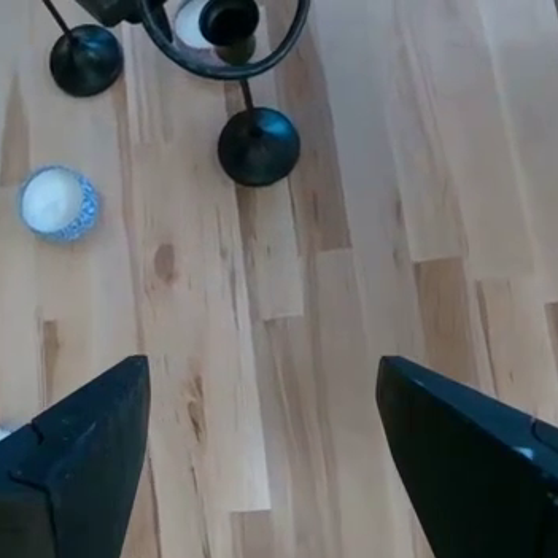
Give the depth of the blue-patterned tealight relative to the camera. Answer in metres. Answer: 0.425 m
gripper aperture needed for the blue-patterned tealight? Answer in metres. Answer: 0.066 m
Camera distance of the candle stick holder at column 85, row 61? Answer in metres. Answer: 0.454 m
